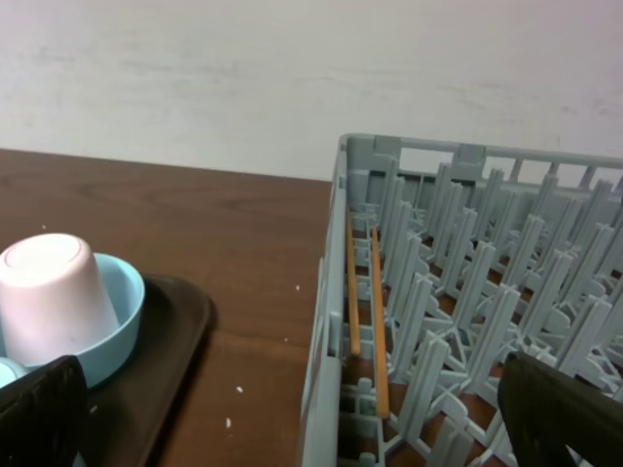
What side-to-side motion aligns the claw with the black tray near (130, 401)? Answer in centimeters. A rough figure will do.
Should be 10 centimeters left.

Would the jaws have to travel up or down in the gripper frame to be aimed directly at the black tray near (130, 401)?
Shift down.

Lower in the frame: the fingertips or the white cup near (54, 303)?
In the frame, the fingertips appear lower than the white cup near (54, 303).

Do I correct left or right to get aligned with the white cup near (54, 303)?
Pretty sure it's left.

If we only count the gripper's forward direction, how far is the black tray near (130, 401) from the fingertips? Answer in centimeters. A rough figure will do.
Something like 14 centimeters.

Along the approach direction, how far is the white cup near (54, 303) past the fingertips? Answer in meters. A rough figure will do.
0.14 meters along the approach axis.

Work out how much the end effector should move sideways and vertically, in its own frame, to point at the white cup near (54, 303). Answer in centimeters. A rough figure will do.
It's 14 centimeters left and 7 centimeters down.

